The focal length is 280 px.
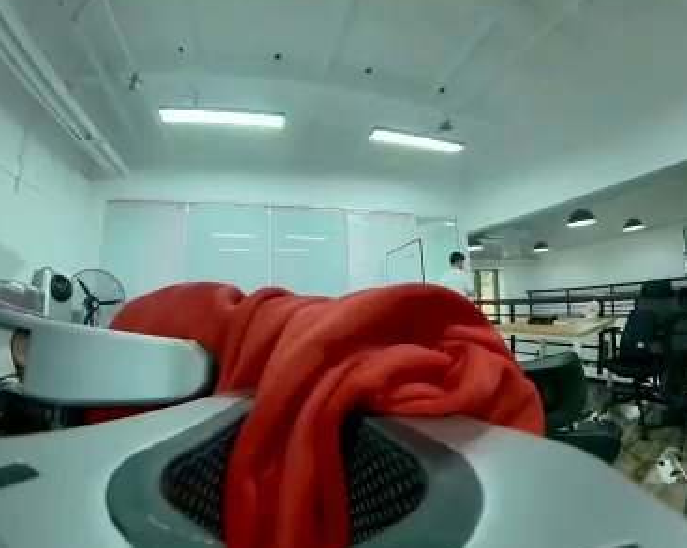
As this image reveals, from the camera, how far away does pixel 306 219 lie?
400.2 centimetres

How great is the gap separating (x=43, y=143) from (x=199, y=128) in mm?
2043

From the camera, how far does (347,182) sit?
4.271 meters

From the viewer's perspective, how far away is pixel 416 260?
10.430 feet

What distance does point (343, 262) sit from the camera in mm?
4167

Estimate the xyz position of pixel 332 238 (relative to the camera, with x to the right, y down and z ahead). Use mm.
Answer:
(-159, -520, 4121)

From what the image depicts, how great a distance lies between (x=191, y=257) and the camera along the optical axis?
338.2 centimetres

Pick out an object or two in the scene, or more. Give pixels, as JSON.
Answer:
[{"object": "red fabric", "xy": [332, 386]}]

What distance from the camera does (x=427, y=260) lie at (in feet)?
15.464

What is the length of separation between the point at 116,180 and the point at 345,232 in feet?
11.275

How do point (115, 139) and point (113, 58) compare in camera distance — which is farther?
point (115, 139)

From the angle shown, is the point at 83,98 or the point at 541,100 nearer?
the point at 83,98

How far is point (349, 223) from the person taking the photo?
4.231 m

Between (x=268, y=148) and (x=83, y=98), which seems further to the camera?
(x=268, y=148)

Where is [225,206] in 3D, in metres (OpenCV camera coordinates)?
(-1.618, -0.924, 3.590)

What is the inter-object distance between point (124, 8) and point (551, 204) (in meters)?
5.555

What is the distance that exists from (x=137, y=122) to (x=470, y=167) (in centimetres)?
552.1

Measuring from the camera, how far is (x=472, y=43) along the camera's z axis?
8.357ft
